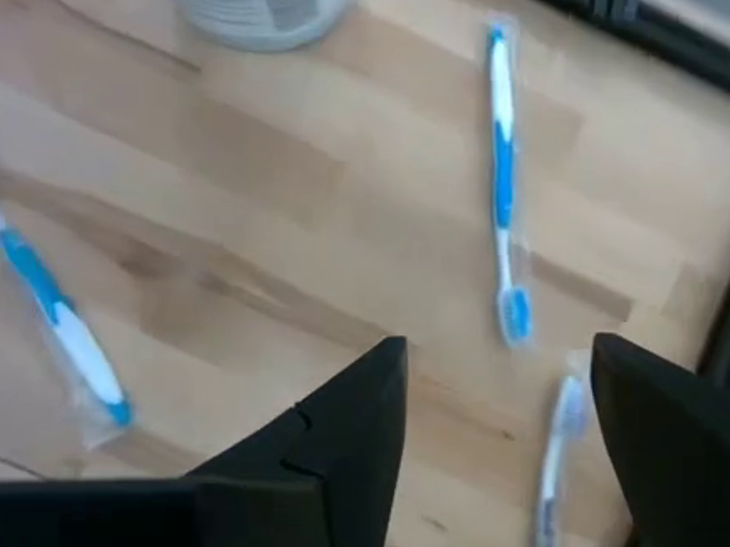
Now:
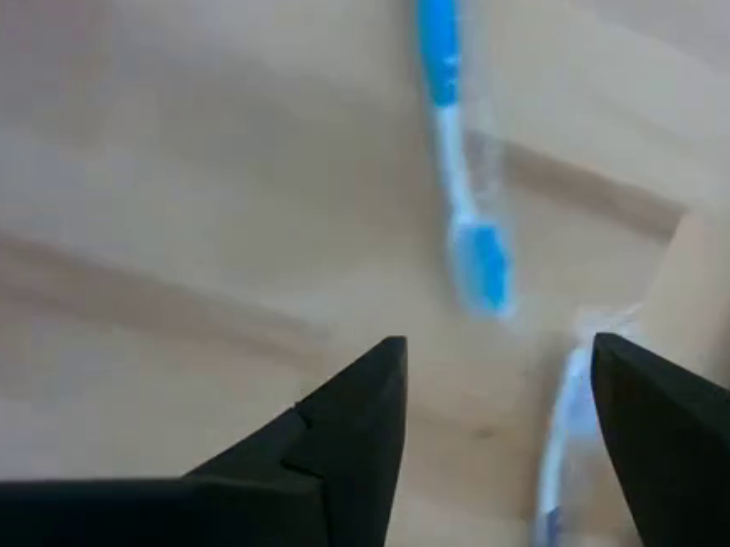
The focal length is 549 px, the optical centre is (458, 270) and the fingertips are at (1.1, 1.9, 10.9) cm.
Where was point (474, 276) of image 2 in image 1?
[511, 321]
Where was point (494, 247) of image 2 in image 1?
[524, 302]
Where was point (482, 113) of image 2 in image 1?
[521, 238]
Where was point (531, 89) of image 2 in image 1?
[548, 227]
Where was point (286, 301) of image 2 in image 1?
[400, 328]
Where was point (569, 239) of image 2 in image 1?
[566, 308]
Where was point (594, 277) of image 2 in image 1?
[581, 334]
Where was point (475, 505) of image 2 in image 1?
[496, 493]
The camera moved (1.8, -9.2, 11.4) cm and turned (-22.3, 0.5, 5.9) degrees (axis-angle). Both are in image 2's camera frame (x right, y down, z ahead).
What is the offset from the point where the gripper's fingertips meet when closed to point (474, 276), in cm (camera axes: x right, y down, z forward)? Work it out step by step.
In image 1: (511, 321)
Lens distortion: small
Without the rotation = (511, 321) rotated by (22.3, -0.5, -5.9) degrees = (502, 97)
Shift in y = 97 - 276 = -179 px
Pixels from centre = 97 - 270 = -173 px
Depth = (focal length · move down - pixels from centre · move ahead) / shift = (549 · (-9.2) - (-173) · 11.4) / (-179) = (-5050.8 - (-1972.2)) / (-179) = -3078.6 / (-179) = 17.2 cm
Right of the camera = (x - centre x) · depth / focal length = (474 - 458) · 17.2 / 549 = 0.5 cm
Down from the camera = (y - centre y) · depth / focal length = (276 - 270) · 17.2 / 549 = 0.2 cm
From the fingertips = (right, down, depth) - fingertips = (0.5, 0.2, 17.2) - (1.1, 1.9, 10.9) = (-0.6, -1.7, 6.3) cm
Is that point where the fingertips would close? no
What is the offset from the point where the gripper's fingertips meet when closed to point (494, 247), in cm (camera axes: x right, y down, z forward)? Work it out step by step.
In image 1: (524, 302)
Lens distortion: small
Without the rotation = (524, 302) rotated by (22.3, -0.5, -5.9) degrees = (514, 74)
Shift in y = 74 - 247 = -173 px
Pixels from centre = 74 - 270 = -196 px
Depth = (focal length · move down - pixels from centre · move ahead) / shift = (549 · (-9.2) - (-196) · 11.4) / (-173) = (-5050.8 - (-2234.4)) / (-173) = -2816.4 / (-173) = 16.3 cm
Right of the camera = (x - centre x) · depth / focal length = (494 - 458) · 16.3 / 549 = 1.1 cm
Down from the camera = (y - centre y) · depth / focal length = (247 - 270) · 16.3 / 549 = -0.7 cm
From the fingertips = (right, down, depth) - fingertips = (1.1, -0.7, 16.3) - (1.1, 1.9, 10.9) = (0.0, -2.6, 5.4) cm
Is that point where the fingertips would close? no
